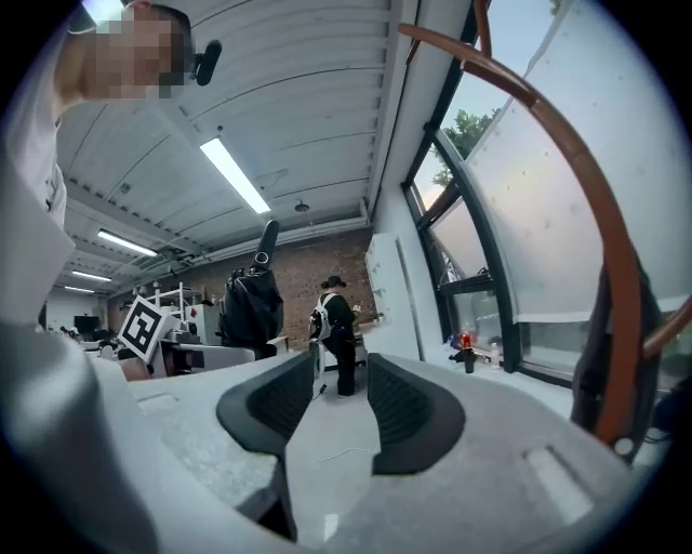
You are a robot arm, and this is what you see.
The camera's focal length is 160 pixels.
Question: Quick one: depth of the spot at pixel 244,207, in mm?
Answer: About 2281 millimetres

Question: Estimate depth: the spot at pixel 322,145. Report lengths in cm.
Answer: About 158.5 centimetres

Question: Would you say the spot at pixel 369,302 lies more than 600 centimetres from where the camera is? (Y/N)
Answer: N

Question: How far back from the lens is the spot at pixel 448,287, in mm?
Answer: About 1512 millimetres

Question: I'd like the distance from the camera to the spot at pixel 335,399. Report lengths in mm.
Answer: About 1685 millimetres

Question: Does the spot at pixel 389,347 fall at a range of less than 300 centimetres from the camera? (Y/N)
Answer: Y

